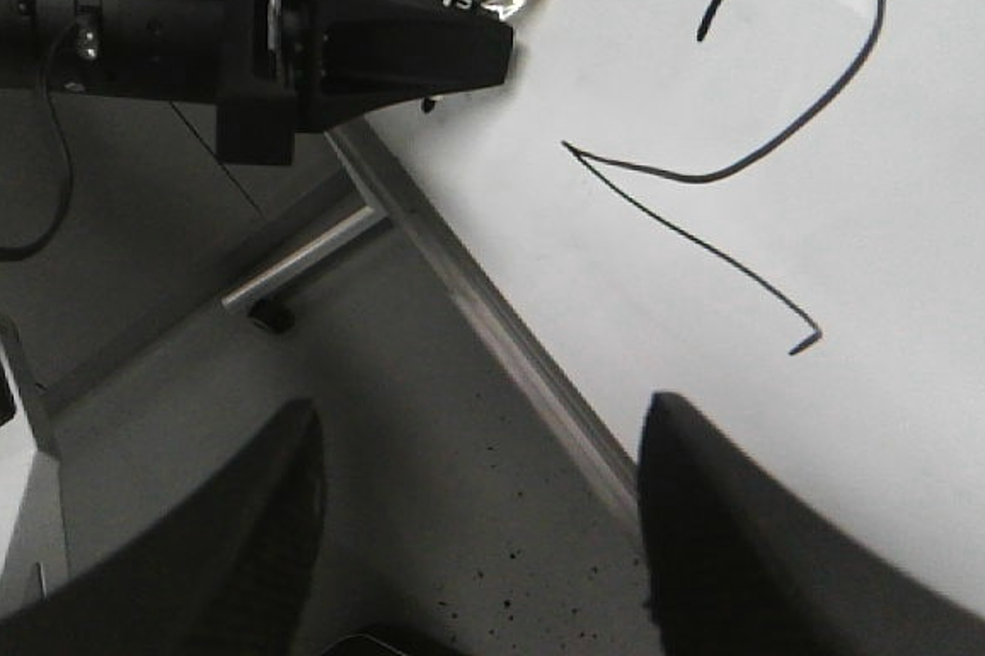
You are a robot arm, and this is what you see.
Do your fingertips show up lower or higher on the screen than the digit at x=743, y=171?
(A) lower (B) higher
(A)
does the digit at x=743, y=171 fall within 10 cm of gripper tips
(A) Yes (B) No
(B)
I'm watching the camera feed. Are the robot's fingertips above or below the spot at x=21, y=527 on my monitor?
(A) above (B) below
(A)
